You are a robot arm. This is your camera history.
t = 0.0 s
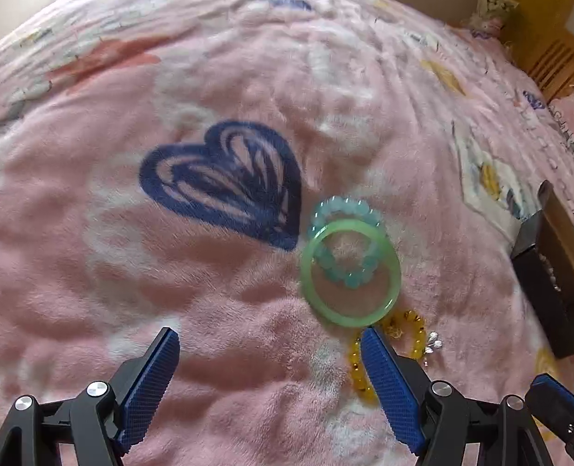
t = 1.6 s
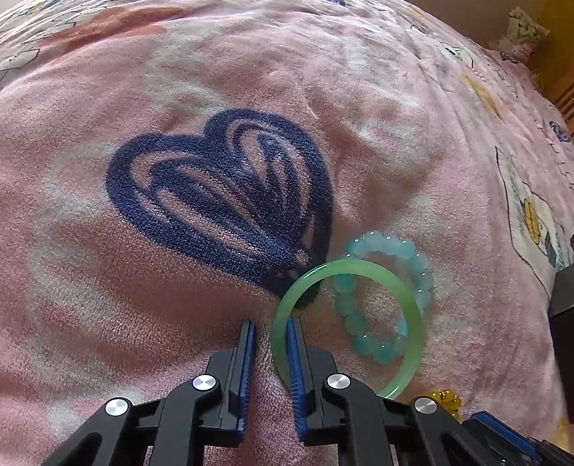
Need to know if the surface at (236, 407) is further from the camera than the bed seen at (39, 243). No.
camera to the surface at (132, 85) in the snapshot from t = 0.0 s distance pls 23.1 centimeters.
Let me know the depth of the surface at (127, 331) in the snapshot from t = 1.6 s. 9.7 centimeters.
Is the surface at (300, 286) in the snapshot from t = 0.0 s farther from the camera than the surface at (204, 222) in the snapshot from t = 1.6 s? Yes.
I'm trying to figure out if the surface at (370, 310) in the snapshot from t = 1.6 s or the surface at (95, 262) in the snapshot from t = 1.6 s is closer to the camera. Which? The surface at (95, 262) in the snapshot from t = 1.6 s.
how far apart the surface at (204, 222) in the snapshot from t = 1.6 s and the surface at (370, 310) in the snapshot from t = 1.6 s 9.4 centimeters.
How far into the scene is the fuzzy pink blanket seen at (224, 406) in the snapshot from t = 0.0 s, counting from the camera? 13.3 centimeters.
